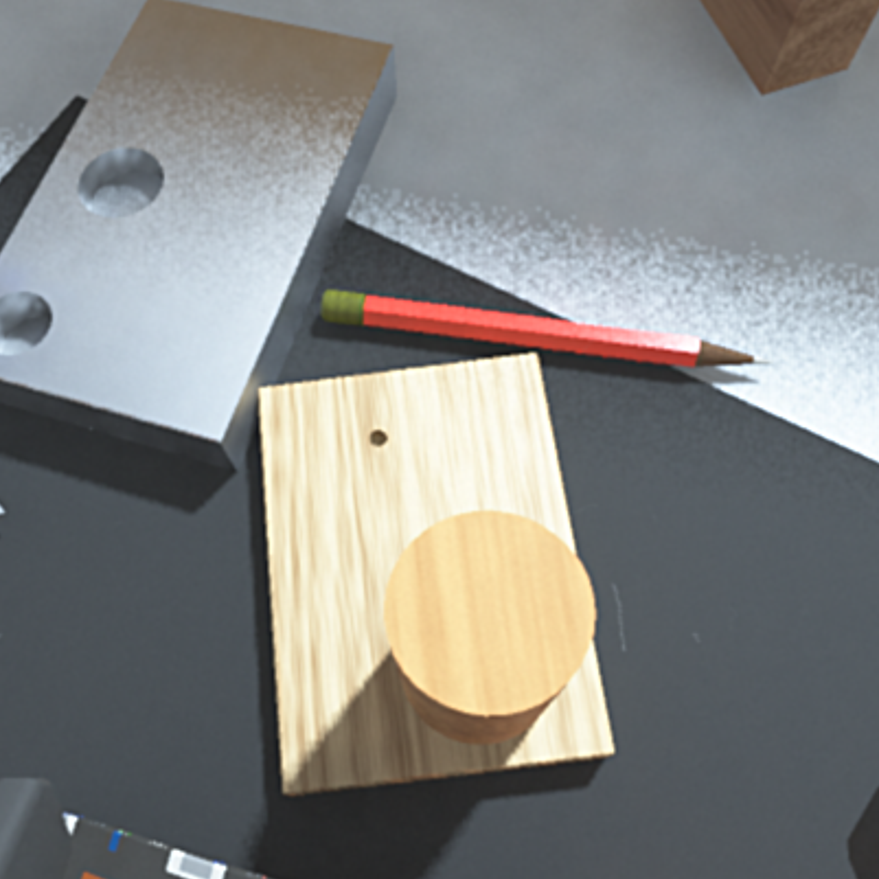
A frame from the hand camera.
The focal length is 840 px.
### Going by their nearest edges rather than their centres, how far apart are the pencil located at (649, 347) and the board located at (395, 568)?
7 mm

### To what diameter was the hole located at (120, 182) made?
30 mm

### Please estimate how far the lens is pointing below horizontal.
64 deg

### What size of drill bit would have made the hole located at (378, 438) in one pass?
6 mm

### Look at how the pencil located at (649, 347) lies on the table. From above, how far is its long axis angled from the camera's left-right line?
9 deg

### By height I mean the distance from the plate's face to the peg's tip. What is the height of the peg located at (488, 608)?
63 mm

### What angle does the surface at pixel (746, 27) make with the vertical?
0 deg

